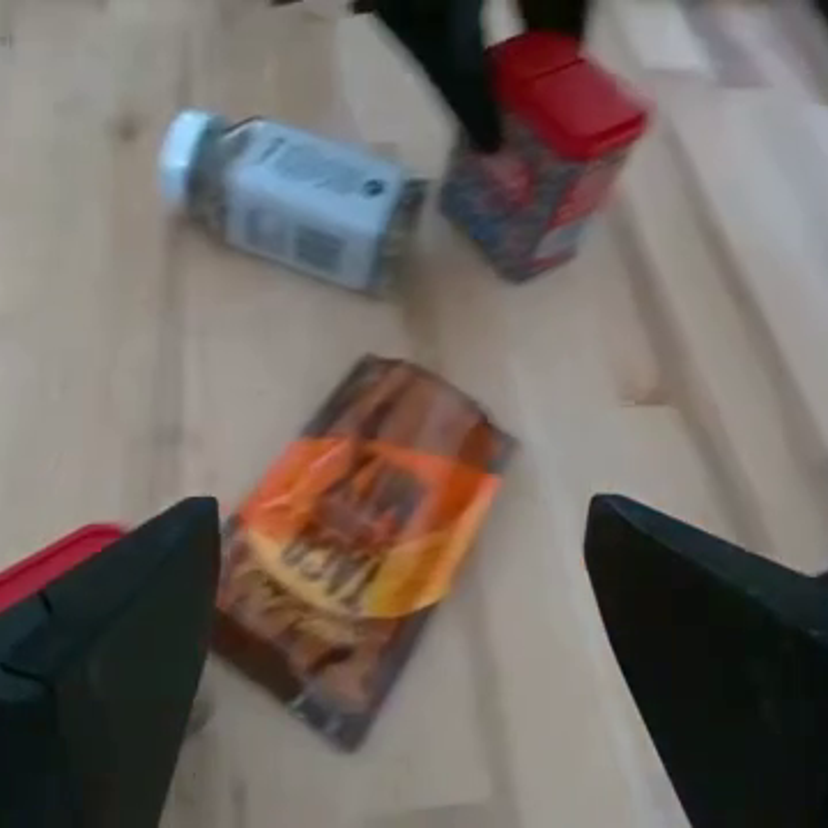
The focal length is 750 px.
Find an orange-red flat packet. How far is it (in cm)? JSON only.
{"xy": [357, 546], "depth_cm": 25.9}
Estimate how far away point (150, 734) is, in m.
0.08
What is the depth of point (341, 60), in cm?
40.8
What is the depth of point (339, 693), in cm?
24.5
